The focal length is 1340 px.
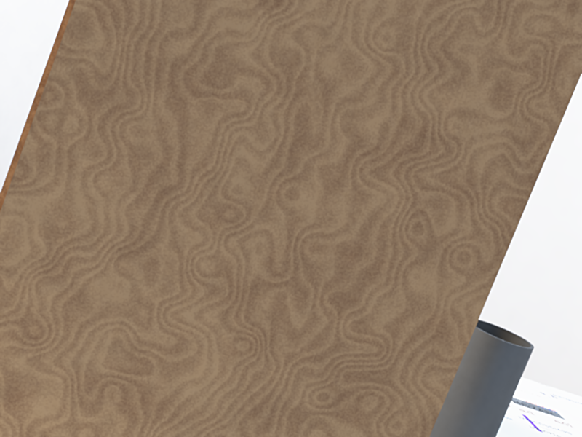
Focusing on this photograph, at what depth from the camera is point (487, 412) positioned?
1.21 meters

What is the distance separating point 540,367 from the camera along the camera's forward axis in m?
5.02

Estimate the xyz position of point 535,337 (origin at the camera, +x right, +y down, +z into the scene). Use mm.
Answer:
(922, 449, 5059)

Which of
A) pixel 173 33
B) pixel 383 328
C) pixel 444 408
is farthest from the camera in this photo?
pixel 444 408

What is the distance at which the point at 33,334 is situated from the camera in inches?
27.84

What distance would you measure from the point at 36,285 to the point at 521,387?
3.313 feet

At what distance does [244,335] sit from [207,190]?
3.22 inches

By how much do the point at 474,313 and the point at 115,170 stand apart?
210mm

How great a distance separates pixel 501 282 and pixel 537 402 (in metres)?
3.69

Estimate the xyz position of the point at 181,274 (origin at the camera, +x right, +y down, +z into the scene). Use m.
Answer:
(-0.058, 0.030, 0.710)

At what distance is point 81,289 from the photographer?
70.5 cm

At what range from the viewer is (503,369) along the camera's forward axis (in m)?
1.20

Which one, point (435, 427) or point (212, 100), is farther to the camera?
point (435, 427)

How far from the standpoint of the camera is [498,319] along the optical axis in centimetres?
519.1

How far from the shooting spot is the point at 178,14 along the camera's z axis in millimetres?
682

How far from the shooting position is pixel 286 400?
2.398 ft

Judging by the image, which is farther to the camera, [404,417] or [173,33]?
[404,417]

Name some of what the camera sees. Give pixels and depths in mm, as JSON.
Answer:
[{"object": "mug", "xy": [484, 383], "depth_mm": 1206}]
